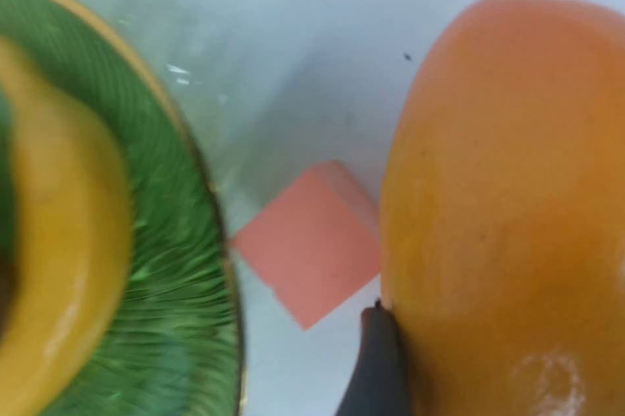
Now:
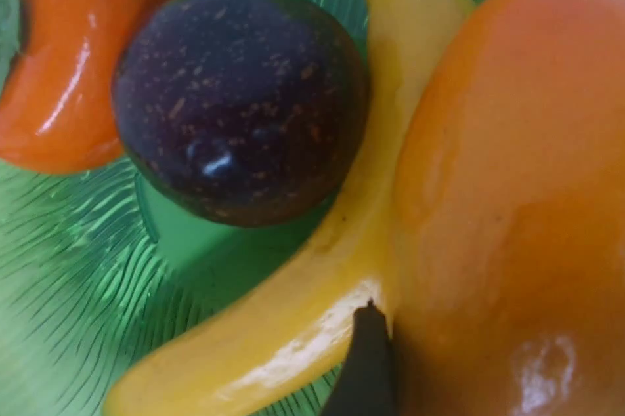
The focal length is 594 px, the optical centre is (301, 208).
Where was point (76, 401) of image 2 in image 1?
out of view
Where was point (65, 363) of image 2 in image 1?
out of view
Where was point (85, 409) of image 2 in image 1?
out of view
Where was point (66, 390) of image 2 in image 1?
out of view
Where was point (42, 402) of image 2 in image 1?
out of view
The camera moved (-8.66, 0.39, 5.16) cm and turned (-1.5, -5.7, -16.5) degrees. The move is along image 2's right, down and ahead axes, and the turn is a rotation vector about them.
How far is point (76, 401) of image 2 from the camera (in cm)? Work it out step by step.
In image 1: out of view, so can't triangulate
Depth by eye: about 21.7 cm
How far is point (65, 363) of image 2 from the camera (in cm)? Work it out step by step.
In image 1: out of view, so can't triangulate
Depth by eye: about 22.1 cm
